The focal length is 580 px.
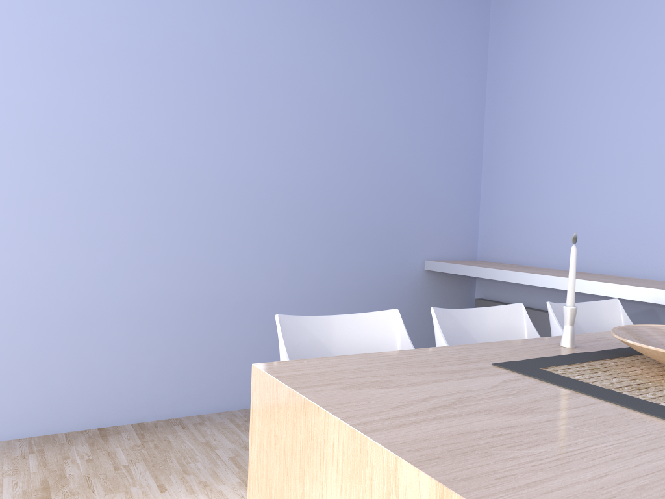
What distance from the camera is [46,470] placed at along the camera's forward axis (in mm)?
2370

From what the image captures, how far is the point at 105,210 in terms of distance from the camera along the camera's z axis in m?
2.80

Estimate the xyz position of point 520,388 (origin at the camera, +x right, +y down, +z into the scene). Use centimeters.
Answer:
(42, 31, 127)

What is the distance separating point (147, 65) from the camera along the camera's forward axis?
286 cm

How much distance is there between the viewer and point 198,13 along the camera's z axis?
2.97m

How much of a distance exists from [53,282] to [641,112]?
10.0ft

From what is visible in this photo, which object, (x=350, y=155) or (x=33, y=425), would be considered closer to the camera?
(x=33, y=425)

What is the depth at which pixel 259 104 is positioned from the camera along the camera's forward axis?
316cm

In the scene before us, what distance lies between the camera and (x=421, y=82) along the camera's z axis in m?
3.69

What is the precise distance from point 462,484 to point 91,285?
2424mm

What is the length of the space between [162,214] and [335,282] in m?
1.10

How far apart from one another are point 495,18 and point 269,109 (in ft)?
5.89

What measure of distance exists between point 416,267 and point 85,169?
2.06 meters

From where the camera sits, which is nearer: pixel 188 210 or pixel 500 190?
pixel 188 210

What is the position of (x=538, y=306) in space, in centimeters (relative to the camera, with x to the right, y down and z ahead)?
(127, 35, 355)

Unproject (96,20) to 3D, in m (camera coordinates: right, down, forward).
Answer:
(-1.12, -1.09, 2.73)

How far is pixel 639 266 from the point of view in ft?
9.79

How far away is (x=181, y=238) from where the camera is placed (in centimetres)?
300

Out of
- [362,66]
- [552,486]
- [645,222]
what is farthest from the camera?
[362,66]

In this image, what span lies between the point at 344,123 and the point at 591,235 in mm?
1550

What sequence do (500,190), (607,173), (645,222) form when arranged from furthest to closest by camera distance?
(500,190) → (607,173) → (645,222)

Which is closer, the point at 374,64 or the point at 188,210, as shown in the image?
the point at 188,210

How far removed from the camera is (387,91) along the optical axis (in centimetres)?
356
